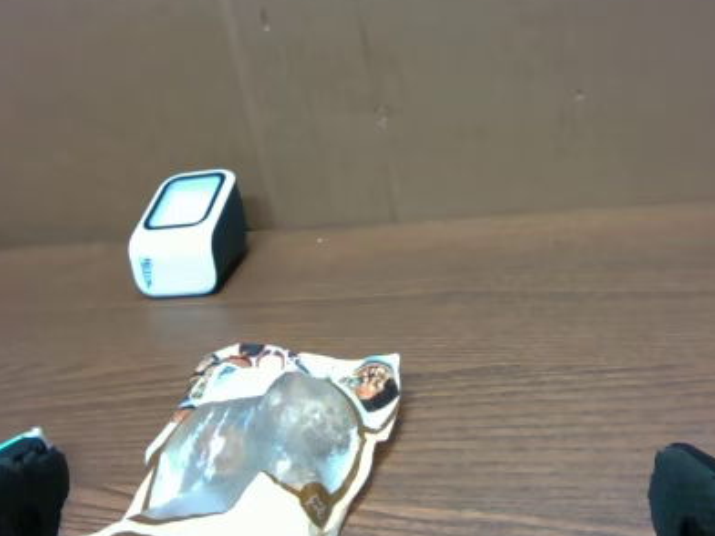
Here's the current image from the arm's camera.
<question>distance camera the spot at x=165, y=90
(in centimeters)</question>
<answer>66</answer>
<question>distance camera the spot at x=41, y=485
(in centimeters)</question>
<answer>9</answer>
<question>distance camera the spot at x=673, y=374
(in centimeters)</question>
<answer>36</answer>
